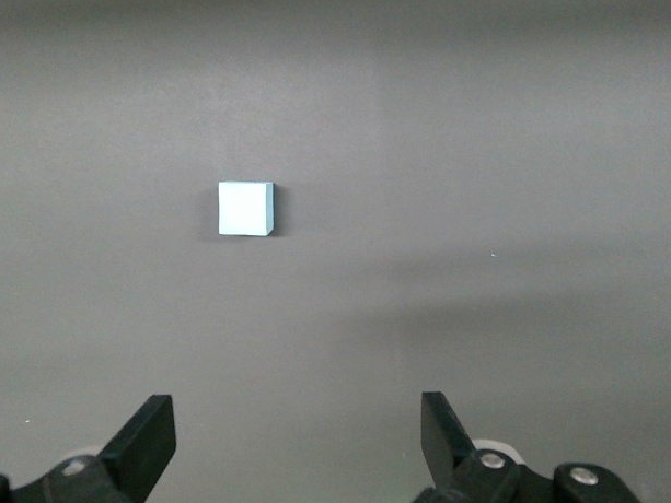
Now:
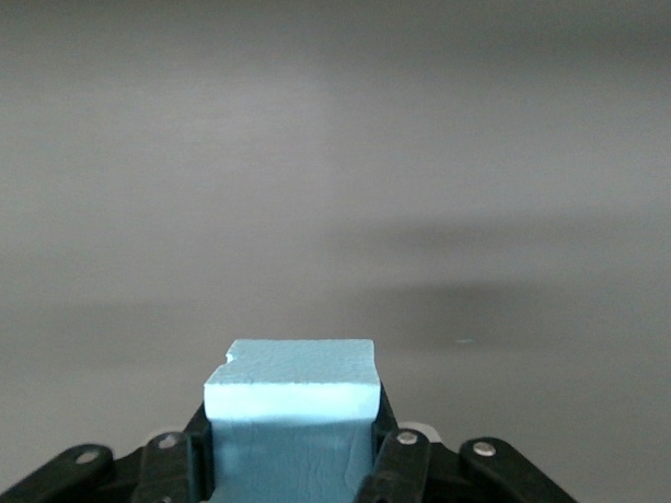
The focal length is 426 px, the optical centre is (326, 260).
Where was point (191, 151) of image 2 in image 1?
[279, 119]
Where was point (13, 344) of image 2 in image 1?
[139, 283]
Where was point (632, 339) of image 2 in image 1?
[625, 246]
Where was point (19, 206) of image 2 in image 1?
[146, 170]
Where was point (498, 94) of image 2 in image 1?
[509, 62]
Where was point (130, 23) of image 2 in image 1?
[233, 25]
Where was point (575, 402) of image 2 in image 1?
[584, 301]
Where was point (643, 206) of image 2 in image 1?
[624, 140]
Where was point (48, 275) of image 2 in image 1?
[167, 223]
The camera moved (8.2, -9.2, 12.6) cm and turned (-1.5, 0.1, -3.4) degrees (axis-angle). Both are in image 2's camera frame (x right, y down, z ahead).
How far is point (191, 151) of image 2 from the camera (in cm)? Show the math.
Same point in image 1: (279, 119)
Lens distortion: small
Without the rotation = (279, 119) rotated by (1.5, -0.1, 3.4) degrees = (287, 104)
Disparity in x = 287 - 191 = 96 px
Pixels from centre = 287 - 326 = -39 px
Depth = (focal length × move right - pixels from centre × move ahead) / disparity = (426 × 8.2 - (-39) × 12.6) / 96 = (3493.2 - (-491.4)) / 96 = 3984.6 / 96 = 41.5 cm
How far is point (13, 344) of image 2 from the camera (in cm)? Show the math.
Same point in image 1: (139, 283)
Lens distortion: small
Without the rotation = (139, 283) rotated by (1.5, -0.1, 3.4) degrees = (138, 261)
Disparity in x = 138 - 13 = 125 px
Pixels from centre = 138 - 326 = -188 px
Depth = (focal length × move right - pixels from centre × move ahead) / disparity = (426 × 8.2 - (-188) × 12.6) / 125 = (3493.2 - (-2368.8)) / 125 = 5862 / 125 = 46.9 cm
